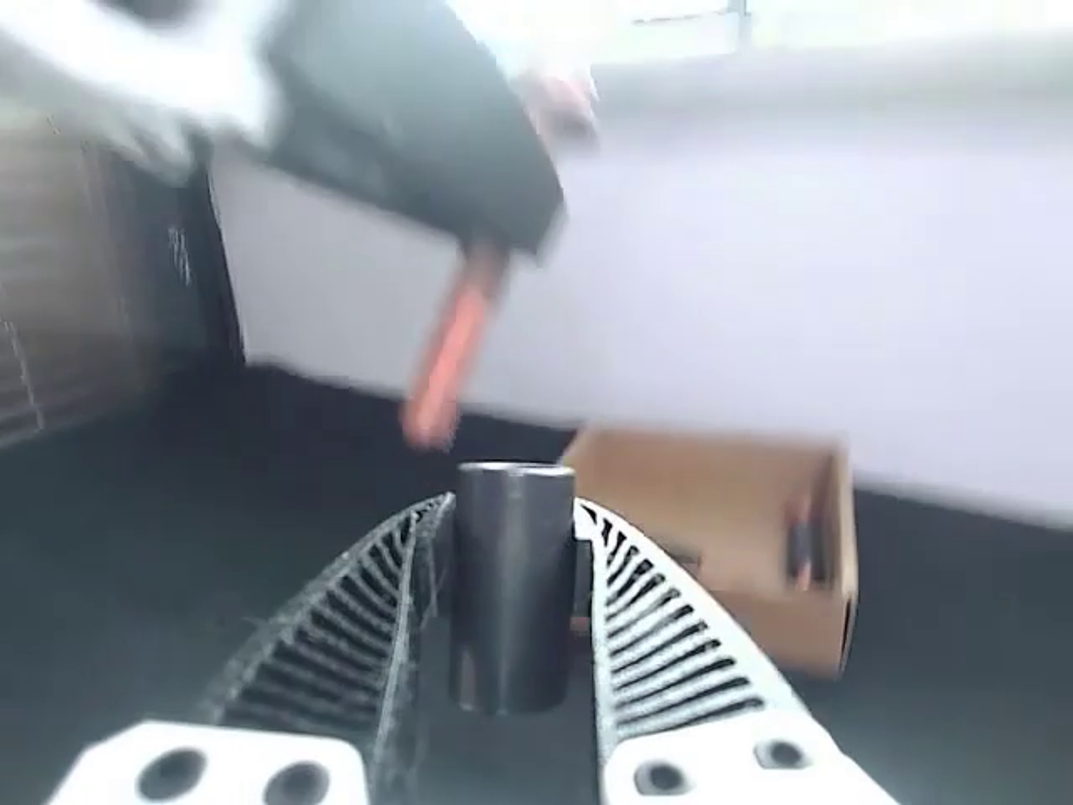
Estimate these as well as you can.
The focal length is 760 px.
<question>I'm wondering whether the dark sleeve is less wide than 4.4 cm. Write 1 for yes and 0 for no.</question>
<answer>1</answer>
